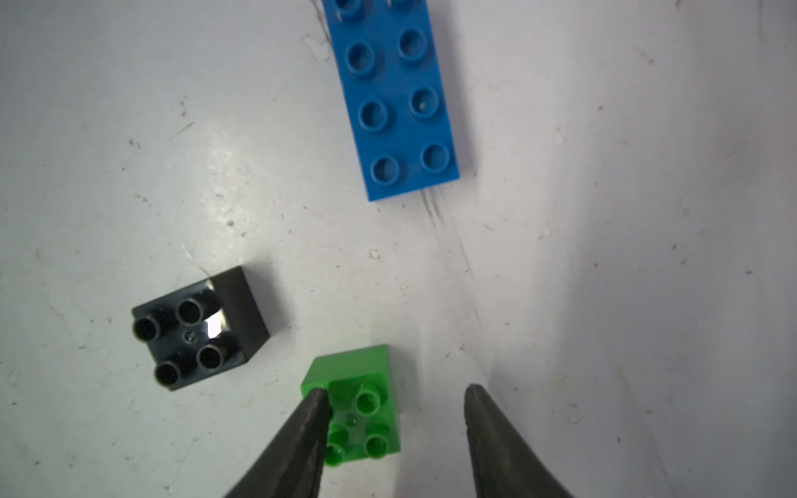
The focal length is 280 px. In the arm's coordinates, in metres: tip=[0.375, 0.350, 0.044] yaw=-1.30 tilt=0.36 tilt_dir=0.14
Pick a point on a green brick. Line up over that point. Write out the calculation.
Green brick: at (354, 370)
Spot straight below the gripper: (394, 392)
Offset right in the picture ≈ -0.015 m
Offset up in the picture ≈ 0.006 m
Picture right, in the arm's axes = (cos(yaw), sin(yaw)) = (cos(-1.30), sin(-1.30)) = (0.267, -0.964)
Picture up, in the arm's axes = (-sin(yaw), cos(yaw)) = (0.964, 0.267)
Move = offset right × picture right + offset up × picture up = -0.015 × (0.267, -0.964) + 0.006 × (0.964, 0.267) = (0.002, 0.016) m
New position = tip + move = (0.375, 0.350) + (0.002, 0.016) = (0.377, 0.366) m
Length of the move = √(0.002² + 0.016²) = 0.016 m
Lined up before moving (within 0.02 m)? 0.016 < 0.02, so yes
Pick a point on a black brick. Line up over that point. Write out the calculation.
Black brick: at (198, 328)
Spot straight below the gripper: (394, 392)
Offset right in the picture ≈ -0.070 m
Offset up in the picture ≈ 0.022 m
Picture right, in the arm's axes = (cos(yaw), sin(yaw)) = (cos(-1.30), sin(-1.30)) = (0.267, -0.964)
Picture up, in the arm's axes = (-sin(yaw), cos(yaw)) = (0.964, 0.267)
Move = offset right × picture right + offset up × picture up = -0.070 × (0.267, -0.964) + 0.022 × (0.964, 0.267) = (0.003, 0.073) m
New position = tip + move = (0.375, 0.350) + (0.003, 0.073) = (0.378, 0.423) m
Length of the move = √(0.003² + 0.073²) = 0.073 m
Lined up before moving (within 0.02 m)? 0.073 ≥ 0.02, so no
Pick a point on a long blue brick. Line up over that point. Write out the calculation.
Long blue brick: at (397, 98)
Spot straight below the gripper: (394, 392)
Offset right in the picture ≈ 0.001 m
Offset up in the picture ≈ 0.094 m
Picture right, in the arm's axes = (cos(yaw), sin(yaw)) = (cos(-1.30), sin(-1.30)) = (0.267, -0.964)
Picture up, in the arm's axes = (-sin(yaw), cos(yaw)) = (0.964, 0.267)
Move = offset right × picture right + offset up × picture up = 0.001 × (0.267, -0.964) + 0.094 × (0.964, 0.267) = (0.091, 0.024) m
New position = tip + move = (0.375, 0.350) + (0.091, 0.024) = (0.466, 0.374) m
Length of the move = √(0.091² + 0.024²) = 0.094 m
Lined up before moving (within 0.02 m)? 0.094 ≥ 0.02, so no
